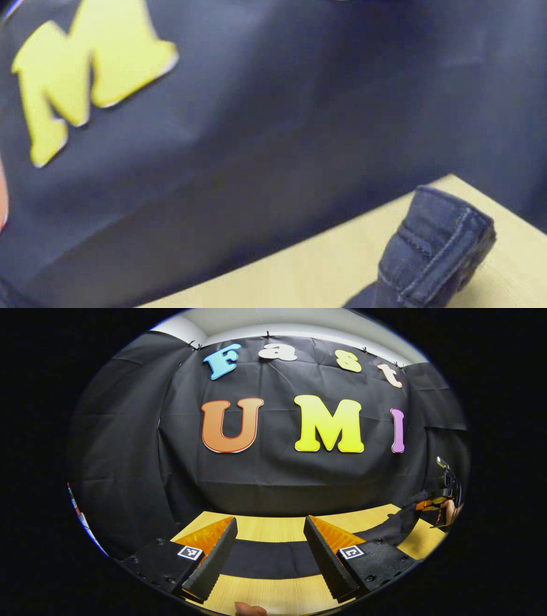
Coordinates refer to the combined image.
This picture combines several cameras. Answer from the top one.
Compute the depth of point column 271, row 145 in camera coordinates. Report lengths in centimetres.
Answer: Around 41 centimetres.
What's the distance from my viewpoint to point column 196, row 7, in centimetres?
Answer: I'd estimate 36 centimetres.
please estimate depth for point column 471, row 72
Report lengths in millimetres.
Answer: It's about 386 millimetres away.
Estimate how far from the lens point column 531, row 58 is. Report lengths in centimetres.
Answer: Roughly 37 centimetres.
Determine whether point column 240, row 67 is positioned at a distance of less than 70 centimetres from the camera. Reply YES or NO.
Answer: YES
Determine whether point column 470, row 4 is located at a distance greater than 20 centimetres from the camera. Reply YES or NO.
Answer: YES
